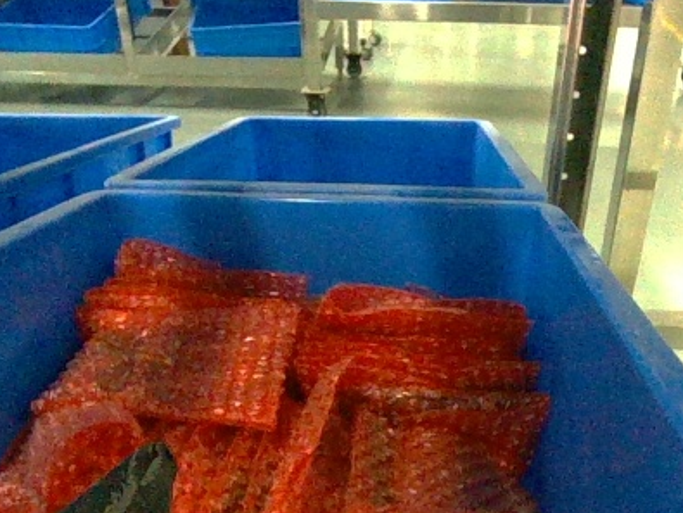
Operator: What depth does the camera see the upright steel post @ (x=600, y=61) at? In m, please. Digits only.
Robot: 0.732
Operator: What depth does the camera see the surface at (x=189, y=291) at? In m, please. Digits only.
Robot: 0.485
Operator: What depth does the camera see the surface at (x=31, y=259) at? In m, please. Digits only.
Robot: 0.429
Operator: What depth does the camera see the surface at (x=535, y=301) at? In m, please. Digits only.
Robot: 0.454
Operator: What depth does the camera see the surface at (x=382, y=424) at? In m, please. Digits only.
Robot: 0.395
Operator: What depth does the camera see the surface at (x=47, y=354) at? In m, please. Digits only.
Robot: 0.439
Operator: Report the depth value at the surface at (x=630, y=235). In m, please. Digits only.
Robot: 0.783
